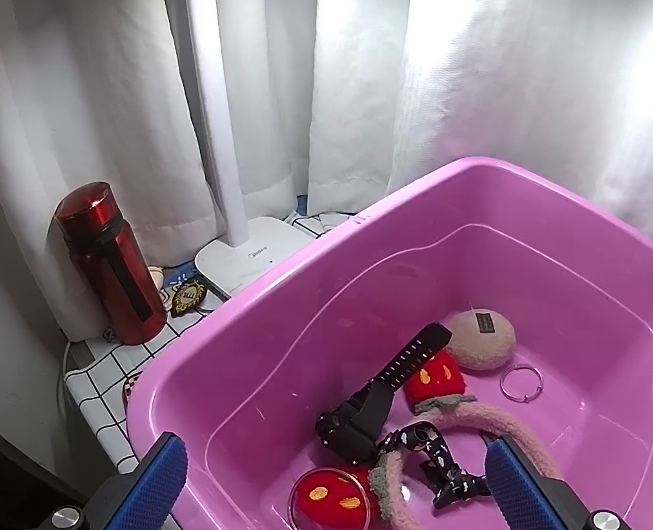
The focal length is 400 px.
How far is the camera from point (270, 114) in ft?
1.53

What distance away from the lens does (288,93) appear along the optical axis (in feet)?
1.64

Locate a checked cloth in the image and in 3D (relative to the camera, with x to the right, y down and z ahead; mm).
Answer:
(97, 374), at (-260, 114, 383)

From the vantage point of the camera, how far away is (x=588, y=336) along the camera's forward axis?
1.048 feet

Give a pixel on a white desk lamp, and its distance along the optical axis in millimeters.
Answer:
[248, 258], 490 millimeters

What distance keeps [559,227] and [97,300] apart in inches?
18.02

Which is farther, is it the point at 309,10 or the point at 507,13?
the point at 309,10

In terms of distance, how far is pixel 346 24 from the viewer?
38.1cm

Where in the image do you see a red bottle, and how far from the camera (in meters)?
(111, 264), 0.342 meters

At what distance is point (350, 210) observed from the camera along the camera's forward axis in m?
0.56

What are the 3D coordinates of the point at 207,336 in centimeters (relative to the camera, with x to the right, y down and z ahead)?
(-5.8, 3.3, 18.5)

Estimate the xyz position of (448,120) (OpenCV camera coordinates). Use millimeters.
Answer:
(99, -122, 305)

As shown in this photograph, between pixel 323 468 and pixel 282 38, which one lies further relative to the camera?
pixel 282 38

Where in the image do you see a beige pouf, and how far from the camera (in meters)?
(481, 342), 0.359 meters

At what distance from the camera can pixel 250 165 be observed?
48.6 centimetres

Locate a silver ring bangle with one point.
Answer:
(521, 382)

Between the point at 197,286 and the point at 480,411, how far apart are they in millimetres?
347

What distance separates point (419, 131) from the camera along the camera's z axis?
32.4 centimetres

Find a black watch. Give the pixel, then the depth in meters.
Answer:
(381, 394), 0.292 meters

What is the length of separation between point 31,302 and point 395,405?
1.452 feet

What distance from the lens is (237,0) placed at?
351 millimetres

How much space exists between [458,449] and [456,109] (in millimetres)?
292

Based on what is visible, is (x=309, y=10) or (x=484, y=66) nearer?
(x=484, y=66)
